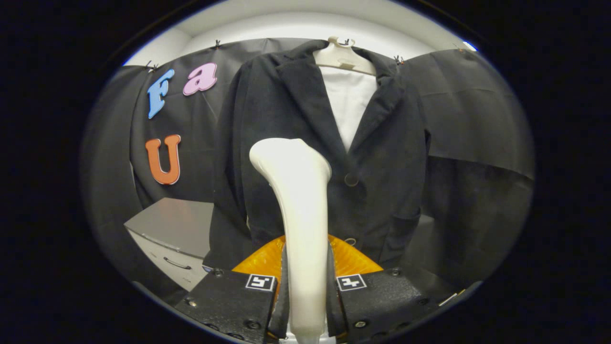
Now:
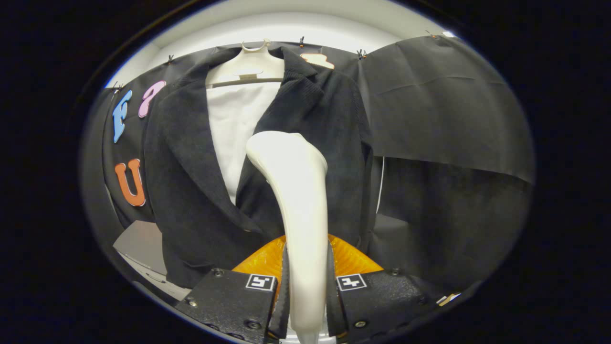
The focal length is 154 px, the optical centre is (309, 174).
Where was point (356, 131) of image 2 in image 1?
[421, 121]
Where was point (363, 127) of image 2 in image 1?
[424, 120]
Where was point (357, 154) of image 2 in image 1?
[423, 137]
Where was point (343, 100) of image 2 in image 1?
[413, 99]
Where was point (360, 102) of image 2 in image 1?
[421, 102]
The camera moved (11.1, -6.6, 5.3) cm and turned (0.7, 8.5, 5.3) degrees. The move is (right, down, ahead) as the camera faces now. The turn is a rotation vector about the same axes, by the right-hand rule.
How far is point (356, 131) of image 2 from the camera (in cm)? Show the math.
Match in image 1: (421, 121)
Lens distortion: too large to triangulate
Depth by eye ≈ 20.9 cm
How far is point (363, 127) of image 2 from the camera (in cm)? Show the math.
Match in image 1: (424, 120)
Lens distortion: too large to triangulate
Depth by eye ≈ 21.6 cm
